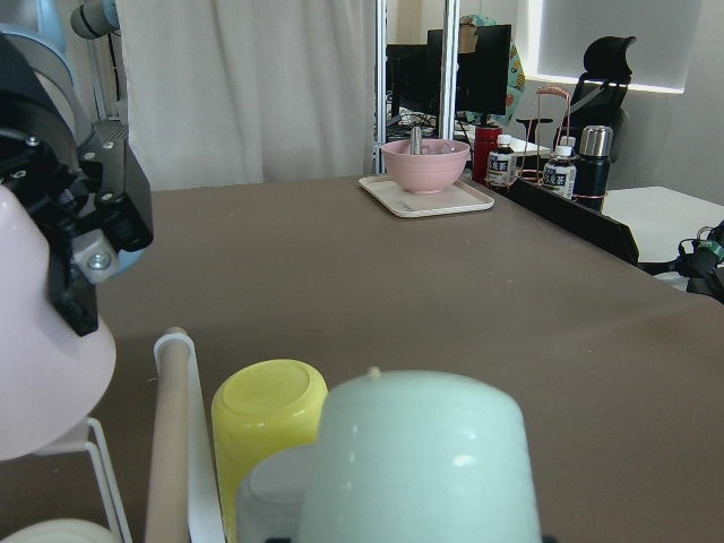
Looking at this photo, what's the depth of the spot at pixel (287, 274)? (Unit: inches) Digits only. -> 31
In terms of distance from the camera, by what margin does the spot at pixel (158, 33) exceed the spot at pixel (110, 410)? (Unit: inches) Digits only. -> 44
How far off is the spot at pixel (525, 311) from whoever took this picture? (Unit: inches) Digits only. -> 26
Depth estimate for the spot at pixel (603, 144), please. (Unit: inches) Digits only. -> 42
